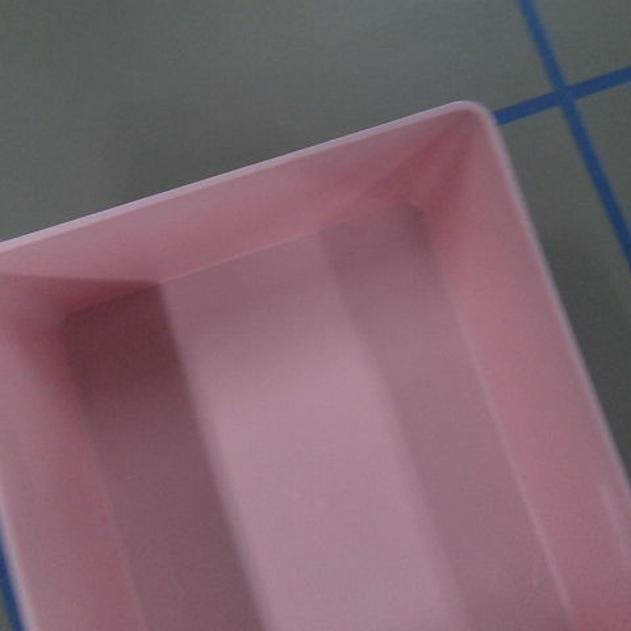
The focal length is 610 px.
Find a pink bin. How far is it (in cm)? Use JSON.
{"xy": [280, 395], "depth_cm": 35.3}
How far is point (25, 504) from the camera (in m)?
0.258
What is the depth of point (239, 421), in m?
0.349
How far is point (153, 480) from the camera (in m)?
0.341
